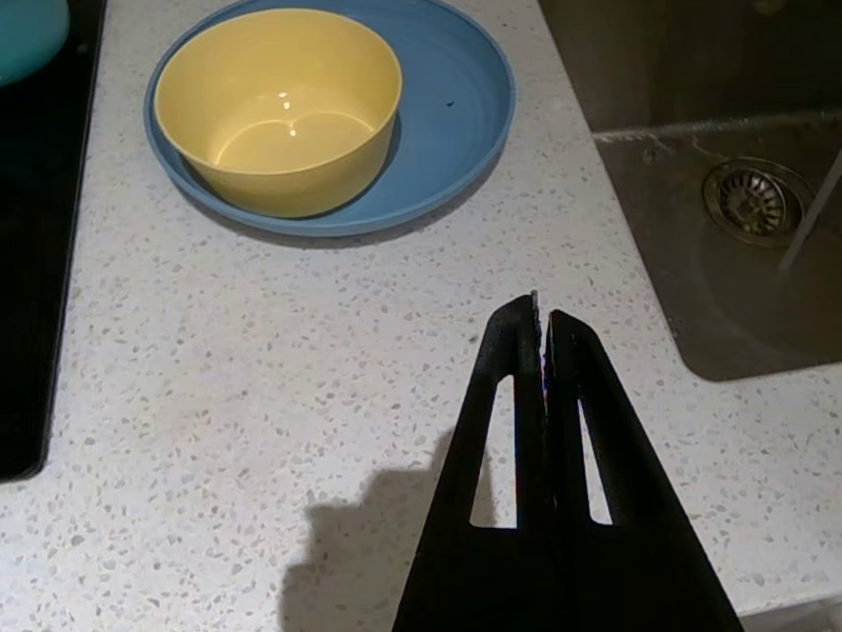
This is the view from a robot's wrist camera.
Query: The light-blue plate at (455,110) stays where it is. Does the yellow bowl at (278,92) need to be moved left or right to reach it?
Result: Right
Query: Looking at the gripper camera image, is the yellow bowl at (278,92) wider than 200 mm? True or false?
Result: False
